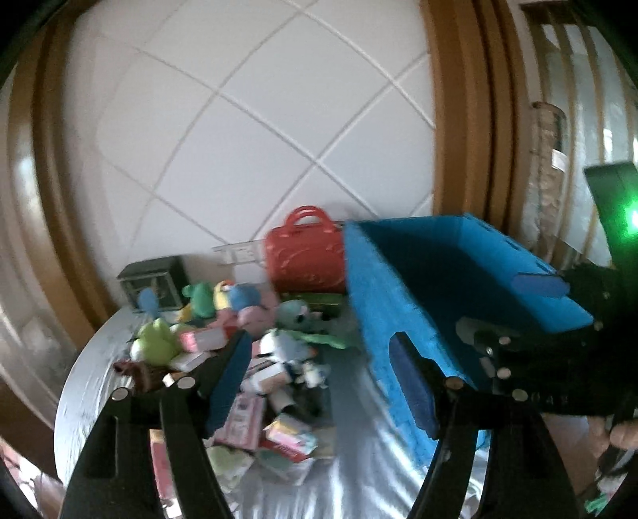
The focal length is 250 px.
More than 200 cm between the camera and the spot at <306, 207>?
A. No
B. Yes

A

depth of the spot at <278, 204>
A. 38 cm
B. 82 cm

B

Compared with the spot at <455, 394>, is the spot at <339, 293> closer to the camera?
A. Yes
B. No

B

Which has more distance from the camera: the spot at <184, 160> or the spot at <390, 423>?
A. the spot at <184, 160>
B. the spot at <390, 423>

A

